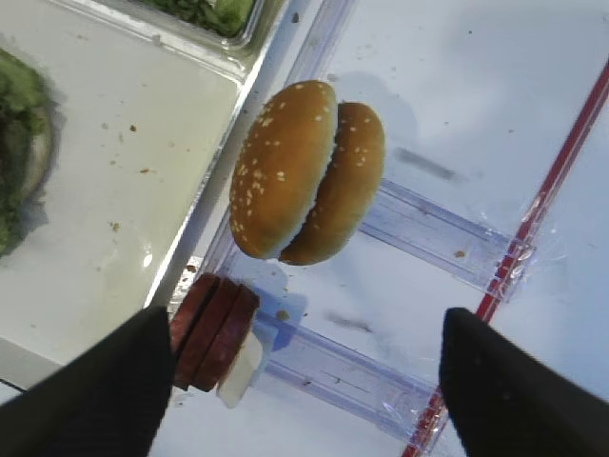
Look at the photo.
In which direction and by how much should the end effector translate sideways to align with the red strip at [501, 283]? Answer in millimeters. A rough figure will do. Answer: 125 millimetres right.
So how far away from us is the red strip at [501, 283] in this picture? Answer in millimeters. A rough figure will do. Answer: 296 millimetres, roughly.
